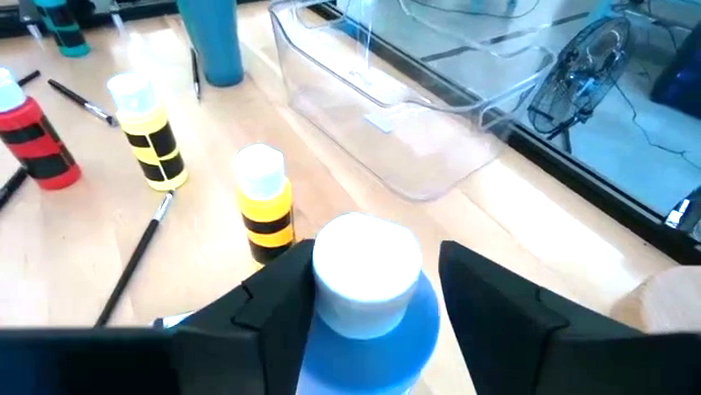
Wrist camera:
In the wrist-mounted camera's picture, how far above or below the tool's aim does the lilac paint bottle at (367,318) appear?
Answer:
down 0.3 cm
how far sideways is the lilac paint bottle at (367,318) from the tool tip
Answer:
left 0.6 cm
